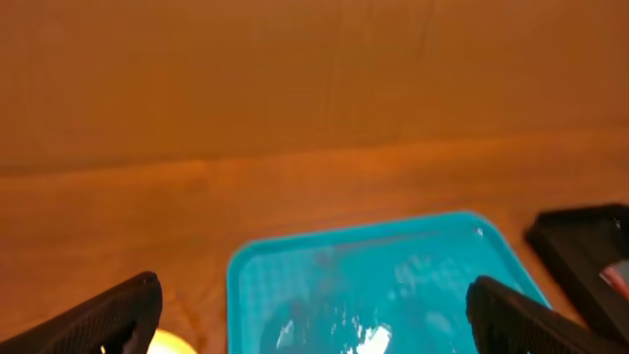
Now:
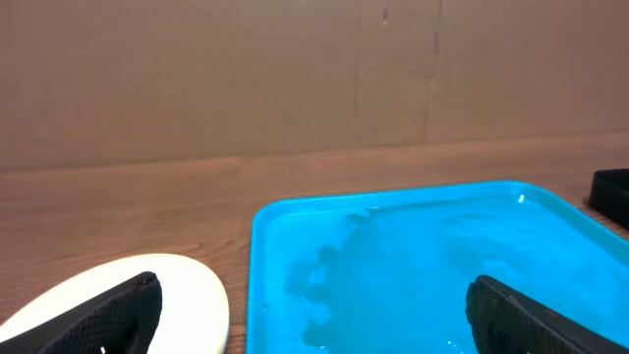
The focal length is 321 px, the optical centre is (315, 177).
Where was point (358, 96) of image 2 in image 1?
[331, 100]
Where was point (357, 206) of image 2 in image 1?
[324, 242]
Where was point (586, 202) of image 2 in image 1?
[524, 234]
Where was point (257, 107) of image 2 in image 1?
[221, 112]
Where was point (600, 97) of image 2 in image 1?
[567, 99]
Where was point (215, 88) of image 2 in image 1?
[172, 94]
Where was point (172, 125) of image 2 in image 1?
[126, 130]
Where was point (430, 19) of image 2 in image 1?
[418, 24]
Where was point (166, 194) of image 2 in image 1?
[133, 220]
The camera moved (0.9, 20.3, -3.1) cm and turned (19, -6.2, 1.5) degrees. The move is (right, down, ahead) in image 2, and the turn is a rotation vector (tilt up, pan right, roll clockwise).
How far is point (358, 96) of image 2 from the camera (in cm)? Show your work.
Match in image 1: (331, 100)
Lens distortion: small
With the camera's turn undone = (331, 100) rotated by (-19, 6.2, -1.5) degrees = (365, 207)
Parallax in y = 207 - 96 = 111 px
Pixels from centre = 207 - 177 = 30 px
Depth = (focal length × move down - pixels from centre × move ahead) / parallax = (321 × 20.3 - 30 × (-3.1)) / 111 = (6516.3 - (-93)) / 111 = 6609.3 / 111 = 59.5 cm
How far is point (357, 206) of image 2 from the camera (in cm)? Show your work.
Match in image 1: (324, 242)
Lens distortion: small
With the camera's turn undone = (324, 242) rotated by (-19, 6.2, -1.5) degrees = (367, 366)
Parallax in y = 366 - 206 = 160 px
Pixels from centre = 366 - 177 = 189 px
Depth = (focal length × move down - pixels from centre × move ahead) / parallax = (321 × 20.3 - 189 × (-3.1)) / 160 = (6516.3 - (-585.9)) / 160 = 7102.2 / 160 = 44.4 cm
